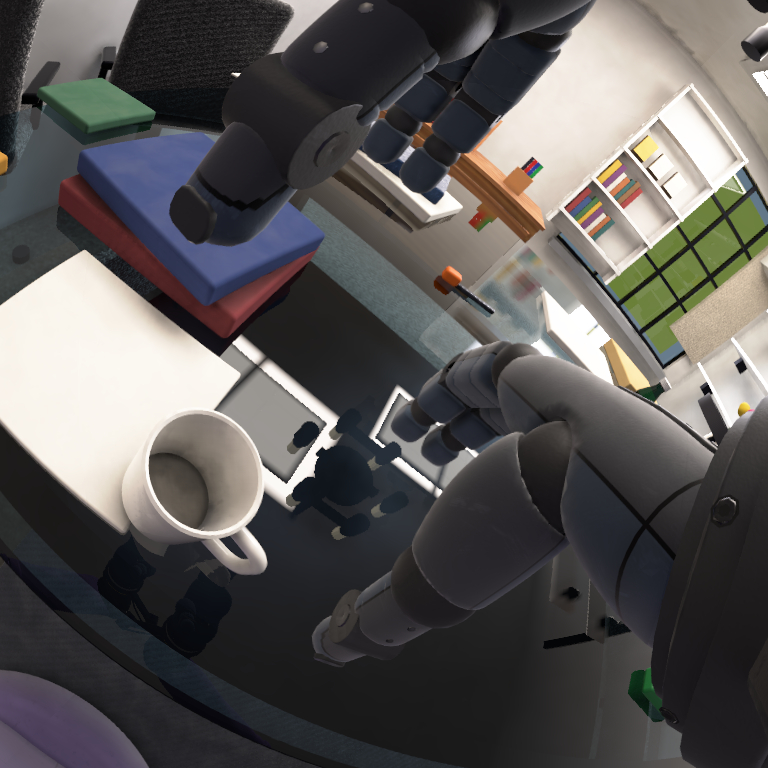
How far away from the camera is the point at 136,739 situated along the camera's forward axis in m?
0.47

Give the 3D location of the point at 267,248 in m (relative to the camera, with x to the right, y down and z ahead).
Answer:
(-0.120, -0.139, 0.371)

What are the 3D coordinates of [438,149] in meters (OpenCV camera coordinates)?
(0.020, -0.085, 0.123)

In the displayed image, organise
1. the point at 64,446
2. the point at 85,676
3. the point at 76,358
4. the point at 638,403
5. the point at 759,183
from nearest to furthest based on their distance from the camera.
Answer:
1. the point at 638,403
2. the point at 64,446
3. the point at 76,358
4. the point at 85,676
5. the point at 759,183

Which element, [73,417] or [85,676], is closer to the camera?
[73,417]

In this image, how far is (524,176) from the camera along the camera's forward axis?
184.2cm

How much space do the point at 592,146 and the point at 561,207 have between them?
755 millimetres

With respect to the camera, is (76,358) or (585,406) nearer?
(585,406)

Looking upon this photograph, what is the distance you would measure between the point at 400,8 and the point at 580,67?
12.856ft

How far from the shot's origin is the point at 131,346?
0.29 metres

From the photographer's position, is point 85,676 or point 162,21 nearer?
point 85,676

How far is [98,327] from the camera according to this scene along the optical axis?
0.27 m

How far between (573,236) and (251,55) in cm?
308.3

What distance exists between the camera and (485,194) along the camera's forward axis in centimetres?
183.8

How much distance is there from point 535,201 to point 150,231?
3683mm

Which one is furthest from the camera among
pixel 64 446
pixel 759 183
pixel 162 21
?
pixel 759 183

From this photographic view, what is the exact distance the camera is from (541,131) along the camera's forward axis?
278.7cm

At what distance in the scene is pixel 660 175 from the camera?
2.33m

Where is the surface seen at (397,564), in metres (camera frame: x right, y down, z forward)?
(0.003, 0.044, 0.087)

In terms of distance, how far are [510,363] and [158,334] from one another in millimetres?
315

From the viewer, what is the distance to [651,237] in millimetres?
2730

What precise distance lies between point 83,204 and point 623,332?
4.37 m

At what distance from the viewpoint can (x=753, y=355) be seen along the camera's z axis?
2.71 m
